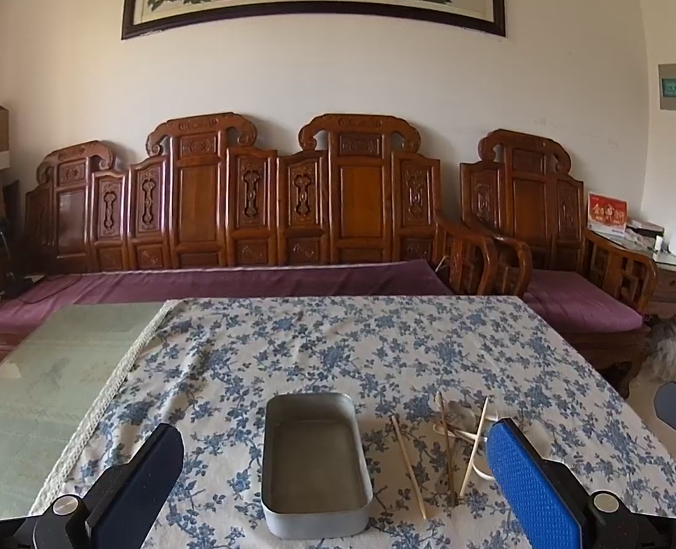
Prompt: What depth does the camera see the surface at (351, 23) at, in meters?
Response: about 1.423 meters

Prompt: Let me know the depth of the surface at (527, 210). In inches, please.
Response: about 63.5 inches

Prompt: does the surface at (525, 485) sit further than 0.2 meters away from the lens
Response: no

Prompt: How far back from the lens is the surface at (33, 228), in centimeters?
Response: about 150.8 centimeters

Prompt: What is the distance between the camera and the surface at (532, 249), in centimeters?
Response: about 162.8 centimeters

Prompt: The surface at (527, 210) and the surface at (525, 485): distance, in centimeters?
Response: about 178.7 centimeters

